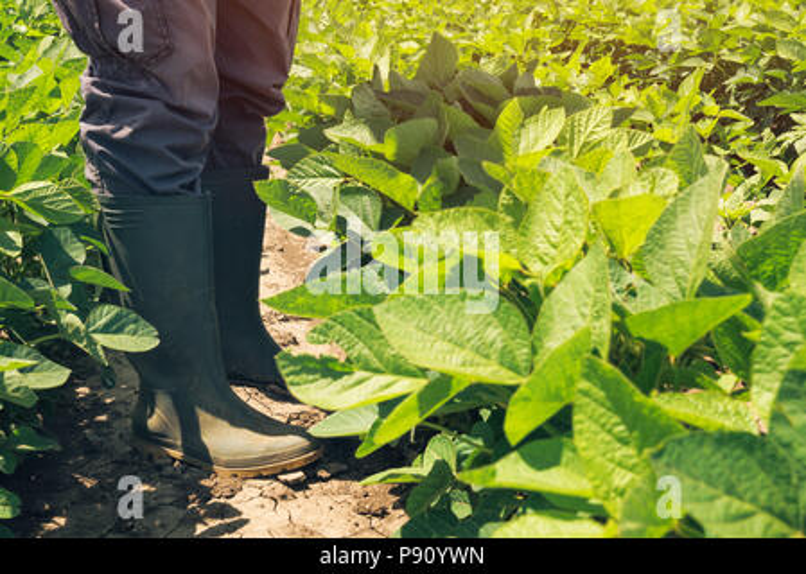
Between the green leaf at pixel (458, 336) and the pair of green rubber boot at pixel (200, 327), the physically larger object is the pair of green rubber boot.
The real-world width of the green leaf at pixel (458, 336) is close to 0.07 m.
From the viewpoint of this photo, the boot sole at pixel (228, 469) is 1.53 m away.
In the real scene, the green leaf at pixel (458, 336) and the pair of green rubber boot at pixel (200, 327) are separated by 0.66 m, point to point.
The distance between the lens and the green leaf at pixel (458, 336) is 0.98 m.
